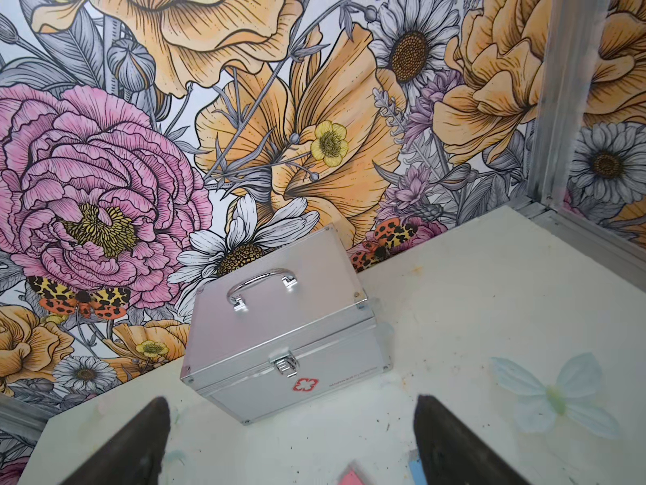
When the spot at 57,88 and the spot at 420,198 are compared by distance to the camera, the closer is the spot at 57,88.
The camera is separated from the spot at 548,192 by 0.56 m.
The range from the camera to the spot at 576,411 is 0.32 m.
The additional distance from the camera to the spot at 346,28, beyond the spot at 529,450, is 0.05 m.
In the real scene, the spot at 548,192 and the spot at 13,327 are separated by 1.03 m, point to point.
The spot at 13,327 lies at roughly 0.44 m from the camera.
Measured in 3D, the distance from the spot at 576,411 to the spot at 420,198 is 0.33 m.
